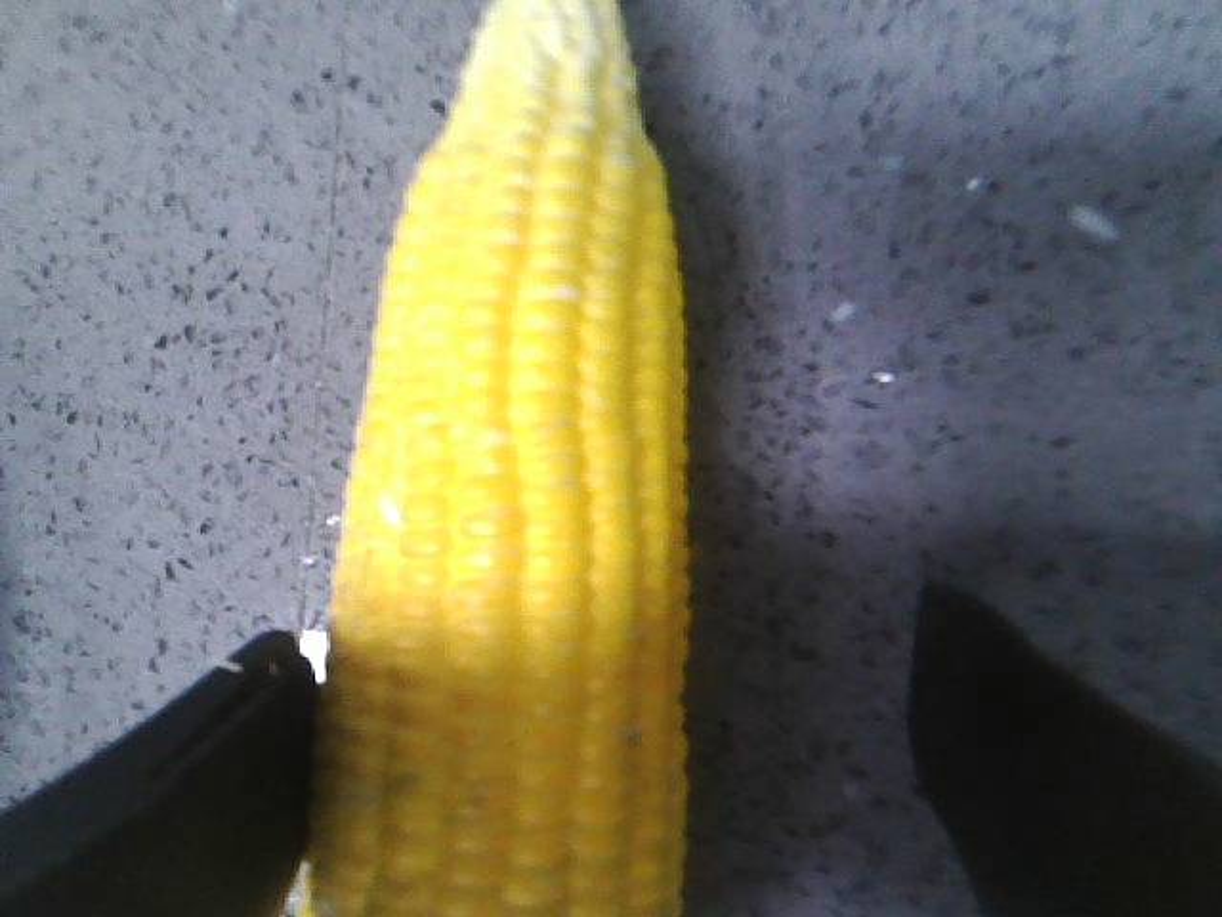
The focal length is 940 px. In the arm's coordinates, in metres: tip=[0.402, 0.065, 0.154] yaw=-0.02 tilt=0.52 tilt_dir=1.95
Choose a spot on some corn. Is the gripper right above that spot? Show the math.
Corn: at (499, 772)
Spot straight below the gripper: (629, 694)
Gap right in the picture ≈ -0.013 m
Gap up in the picture ≈ -0.007 m
Picture right, in the arm's axes = (cos(yaw), sin(yaw)) = (cos(-0.02), sin(-0.02)) = (1.000, -0.020)
Picture up, in the arm's axes = (-sin(yaw), cos(yaw)) = (0.020, 1.000)
Move = gap right × picture right + gap up × picture up = -0.013 × (1.000, -0.020) + (-0.007) × (0.020, 1.000) = (-0.013, -0.007) m
New position = tip + move = (0.402, 0.065) + (-0.013, -0.007) = (0.389, 0.058) m
Distance to move = √((-0.013)² + (-0.007)²) = 0.015 m
Lined up (within 0.02 m)? 0.015 < 0.02, so yes
